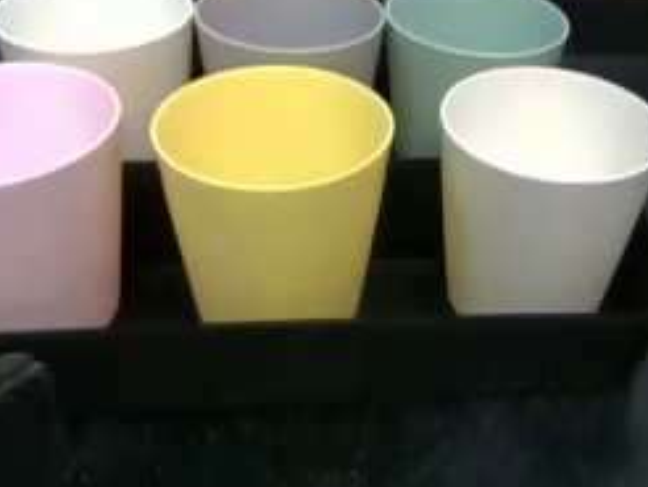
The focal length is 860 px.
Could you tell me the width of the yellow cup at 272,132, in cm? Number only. 6.2
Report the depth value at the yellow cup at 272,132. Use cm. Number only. 29.8
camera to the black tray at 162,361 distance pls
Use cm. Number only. 26.4
